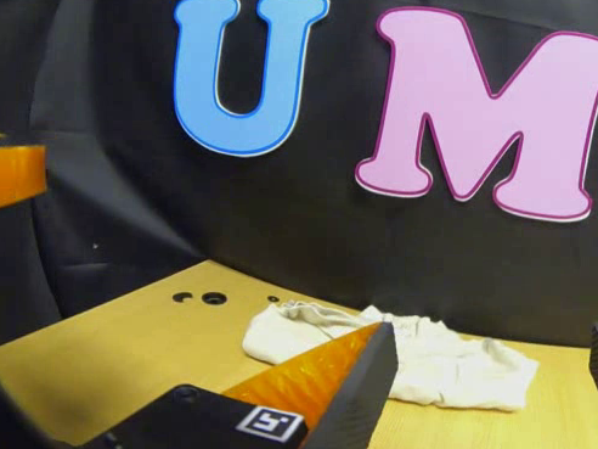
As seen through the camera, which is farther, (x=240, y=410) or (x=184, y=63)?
(x=184, y=63)

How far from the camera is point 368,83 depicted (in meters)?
0.525

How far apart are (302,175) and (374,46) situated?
261 millimetres

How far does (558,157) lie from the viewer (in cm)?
43.1

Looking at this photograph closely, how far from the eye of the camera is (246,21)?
59.3cm

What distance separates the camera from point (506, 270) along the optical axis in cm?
55.8

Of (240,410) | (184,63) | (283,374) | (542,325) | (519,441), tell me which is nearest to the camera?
(240,410)

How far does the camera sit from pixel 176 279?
84.5 cm

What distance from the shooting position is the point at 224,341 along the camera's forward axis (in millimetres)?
668

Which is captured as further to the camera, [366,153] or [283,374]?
[366,153]

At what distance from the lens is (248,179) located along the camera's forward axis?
2.340 ft

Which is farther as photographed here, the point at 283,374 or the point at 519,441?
the point at 519,441

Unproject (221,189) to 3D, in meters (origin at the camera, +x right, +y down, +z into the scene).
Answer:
(-0.155, -0.070, 0.760)

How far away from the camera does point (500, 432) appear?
16.88 inches

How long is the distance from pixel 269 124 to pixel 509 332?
60.0 centimetres

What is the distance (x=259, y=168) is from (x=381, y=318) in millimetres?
383

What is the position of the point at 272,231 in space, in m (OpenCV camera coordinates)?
(-0.051, 0.016, 0.752)

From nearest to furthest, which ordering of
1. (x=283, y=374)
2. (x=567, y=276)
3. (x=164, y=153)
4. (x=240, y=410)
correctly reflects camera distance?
1. (x=240, y=410)
2. (x=283, y=374)
3. (x=567, y=276)
4. (x=164, y=153)

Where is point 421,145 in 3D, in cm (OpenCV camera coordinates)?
(16.9, -12.6, 51.6)

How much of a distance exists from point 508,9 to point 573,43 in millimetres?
107

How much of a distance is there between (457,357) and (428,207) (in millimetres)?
306

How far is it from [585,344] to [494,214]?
1.255 ft

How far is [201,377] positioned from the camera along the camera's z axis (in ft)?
1.843
